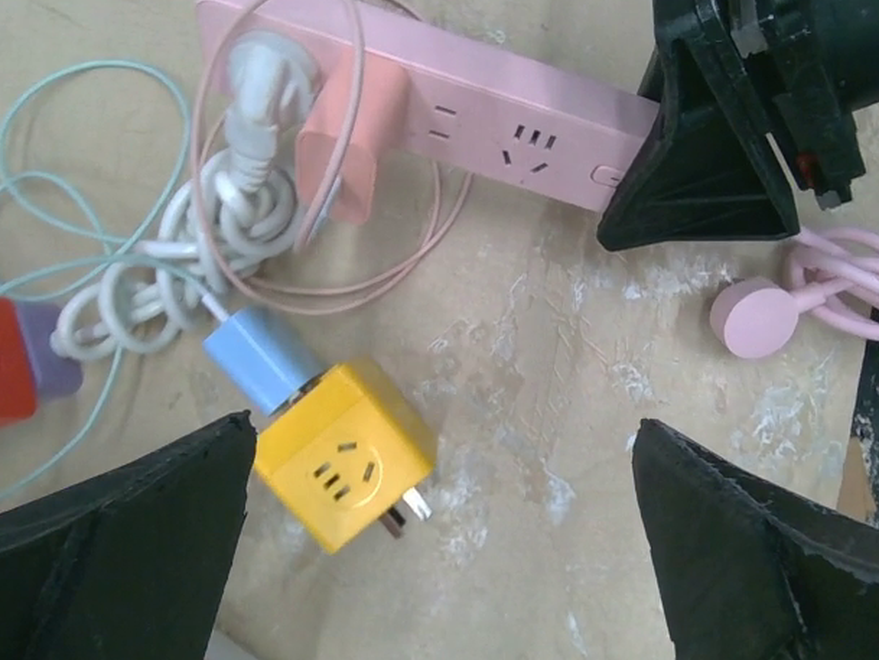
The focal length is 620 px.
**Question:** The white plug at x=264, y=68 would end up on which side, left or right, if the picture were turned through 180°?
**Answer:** right

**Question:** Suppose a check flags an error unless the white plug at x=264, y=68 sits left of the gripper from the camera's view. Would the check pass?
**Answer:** yes

